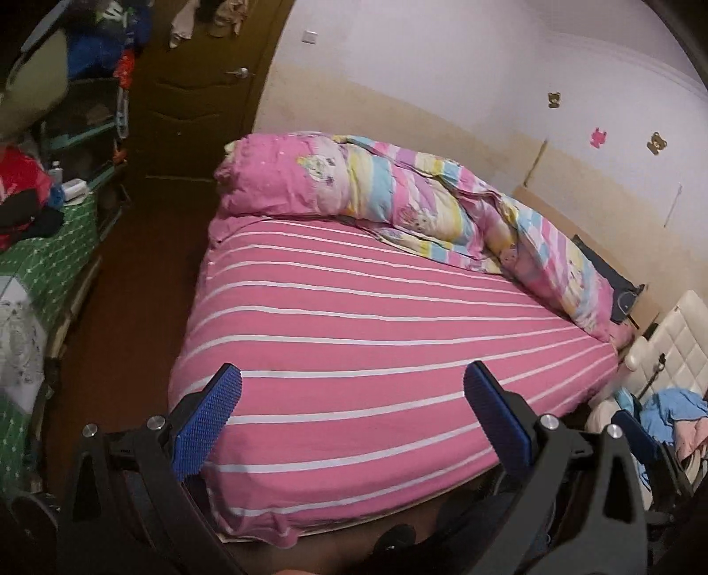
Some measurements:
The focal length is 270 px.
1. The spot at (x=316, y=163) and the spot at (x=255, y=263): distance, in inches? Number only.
14.2
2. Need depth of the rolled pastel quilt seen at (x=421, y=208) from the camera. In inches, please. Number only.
31.3
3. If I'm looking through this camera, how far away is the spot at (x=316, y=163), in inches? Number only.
27.7
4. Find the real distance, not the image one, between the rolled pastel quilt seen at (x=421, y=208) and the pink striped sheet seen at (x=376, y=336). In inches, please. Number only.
19.1
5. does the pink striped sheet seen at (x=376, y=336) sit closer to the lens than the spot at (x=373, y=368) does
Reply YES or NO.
NO
